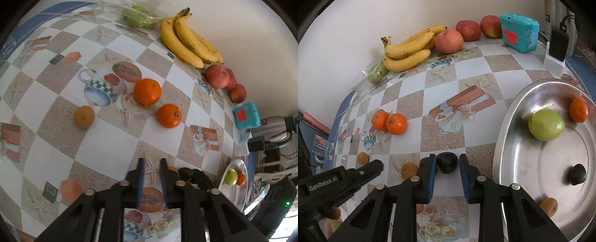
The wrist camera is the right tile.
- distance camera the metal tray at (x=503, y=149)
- 0.097 m.
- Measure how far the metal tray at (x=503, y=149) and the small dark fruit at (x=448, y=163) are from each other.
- 0.062 m.
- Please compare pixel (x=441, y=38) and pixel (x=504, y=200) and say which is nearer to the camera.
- Pixel (x=504, y=200).
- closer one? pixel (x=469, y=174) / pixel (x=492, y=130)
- Pixel (x=469, y=174).
